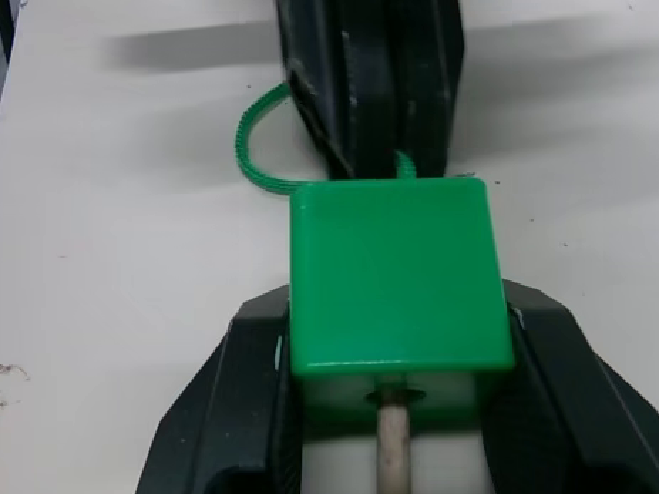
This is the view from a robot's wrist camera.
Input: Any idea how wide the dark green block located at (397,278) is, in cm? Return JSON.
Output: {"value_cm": 2.8}
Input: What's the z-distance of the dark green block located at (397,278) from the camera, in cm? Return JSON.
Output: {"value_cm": 7.5}
